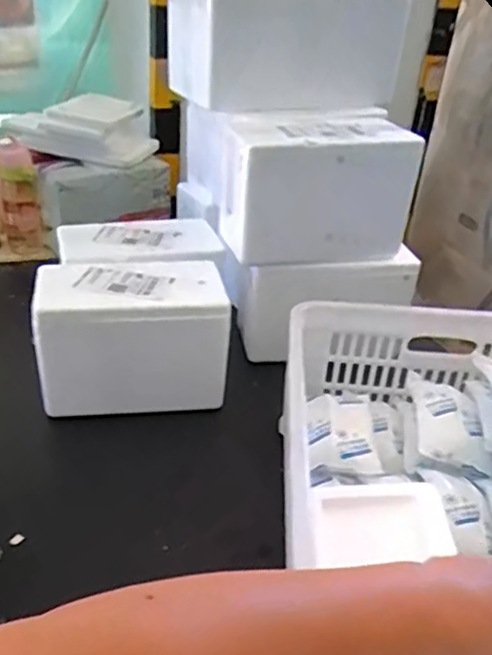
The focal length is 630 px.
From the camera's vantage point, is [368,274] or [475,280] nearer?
[368,274]

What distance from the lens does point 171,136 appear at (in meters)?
1.473

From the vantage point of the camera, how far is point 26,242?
4.436 ft

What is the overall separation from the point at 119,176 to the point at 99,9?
87.3 centimetres

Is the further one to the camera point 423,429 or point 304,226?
point 304,226

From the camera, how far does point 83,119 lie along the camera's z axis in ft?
4.325

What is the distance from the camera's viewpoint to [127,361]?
2.698ft

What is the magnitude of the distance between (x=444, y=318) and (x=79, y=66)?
1642mm

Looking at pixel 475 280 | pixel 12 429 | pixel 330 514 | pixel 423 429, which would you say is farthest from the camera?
pixel 475 280

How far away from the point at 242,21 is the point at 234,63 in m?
0.057

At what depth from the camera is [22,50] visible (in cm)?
241.3

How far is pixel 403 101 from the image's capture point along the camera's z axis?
1.594 metres

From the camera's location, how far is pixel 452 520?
663 millimetres

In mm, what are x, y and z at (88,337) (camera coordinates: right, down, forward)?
(-198, 14, 783)

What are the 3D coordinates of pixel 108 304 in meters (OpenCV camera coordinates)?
(-0.171, -0.027, 0.776)

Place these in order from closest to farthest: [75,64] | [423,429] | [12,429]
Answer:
[423,429] < [12,429] < [75,64]

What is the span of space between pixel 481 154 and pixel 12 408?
128.8 centimetres

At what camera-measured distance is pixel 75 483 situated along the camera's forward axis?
872 millimetres

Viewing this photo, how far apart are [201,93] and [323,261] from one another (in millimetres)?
332

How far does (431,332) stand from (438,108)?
1002 mm

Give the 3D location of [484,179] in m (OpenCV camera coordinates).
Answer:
(0.571, -0.351, 1.611)

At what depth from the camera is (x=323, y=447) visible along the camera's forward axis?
2.401 feet

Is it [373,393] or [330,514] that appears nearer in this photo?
[330,514]
